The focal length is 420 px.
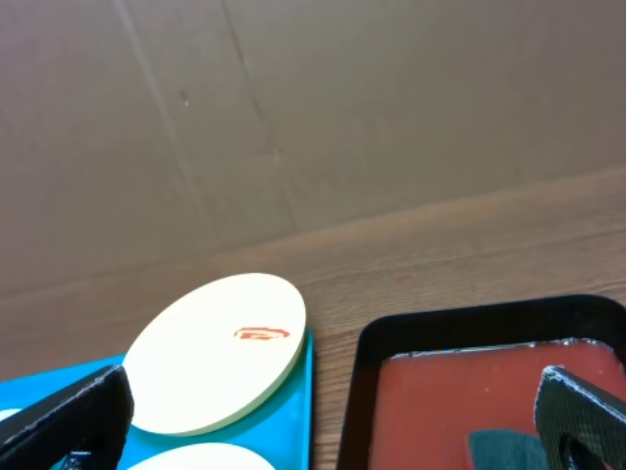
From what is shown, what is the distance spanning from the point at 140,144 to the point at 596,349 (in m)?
0.619

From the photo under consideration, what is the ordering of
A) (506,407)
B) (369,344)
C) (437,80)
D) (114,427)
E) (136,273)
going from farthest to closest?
(136,273) > (437,80) > (369,344) > (506,407) > (114,427)

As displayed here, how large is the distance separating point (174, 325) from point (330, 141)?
0.320 metres

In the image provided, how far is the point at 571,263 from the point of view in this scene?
398 millimetres

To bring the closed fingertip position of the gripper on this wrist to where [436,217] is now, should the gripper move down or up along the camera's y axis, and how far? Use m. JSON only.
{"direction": "up", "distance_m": 0.059}

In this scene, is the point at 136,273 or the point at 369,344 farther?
the point at 136,273

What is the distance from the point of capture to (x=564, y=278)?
1.248 ft

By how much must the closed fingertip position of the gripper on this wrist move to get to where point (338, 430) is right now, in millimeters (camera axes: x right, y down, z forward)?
(15, 109, 216)

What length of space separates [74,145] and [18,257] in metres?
0.263

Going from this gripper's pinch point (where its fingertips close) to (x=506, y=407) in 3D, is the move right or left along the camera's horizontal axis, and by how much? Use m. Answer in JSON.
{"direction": "right", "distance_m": 0.126}

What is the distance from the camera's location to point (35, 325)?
645 millimetres

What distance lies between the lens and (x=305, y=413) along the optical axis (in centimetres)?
31.4

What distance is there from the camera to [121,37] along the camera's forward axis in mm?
580

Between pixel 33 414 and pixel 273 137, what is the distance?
56.4cm

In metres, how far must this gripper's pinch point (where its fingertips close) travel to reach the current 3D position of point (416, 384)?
0.248

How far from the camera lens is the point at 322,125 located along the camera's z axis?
59.2cm

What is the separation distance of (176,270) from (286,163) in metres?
0.242

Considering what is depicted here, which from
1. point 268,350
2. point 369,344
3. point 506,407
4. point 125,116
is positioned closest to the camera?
point 506,407

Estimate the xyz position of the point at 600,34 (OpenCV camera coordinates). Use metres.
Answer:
(0.350, -0.244, 0.494)

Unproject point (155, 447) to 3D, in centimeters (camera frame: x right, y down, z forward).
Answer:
(-12.6, 17.1, 34.6)

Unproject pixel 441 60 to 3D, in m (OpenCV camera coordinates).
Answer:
(0.165, -0.223, 0.533)

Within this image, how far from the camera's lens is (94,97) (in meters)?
0.622

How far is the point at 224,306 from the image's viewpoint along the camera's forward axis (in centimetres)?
46.7

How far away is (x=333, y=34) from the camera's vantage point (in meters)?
0.539

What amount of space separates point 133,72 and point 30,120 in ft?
0.629

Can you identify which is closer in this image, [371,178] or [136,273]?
[371,178]

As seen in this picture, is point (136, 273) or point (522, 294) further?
point (136, 273)
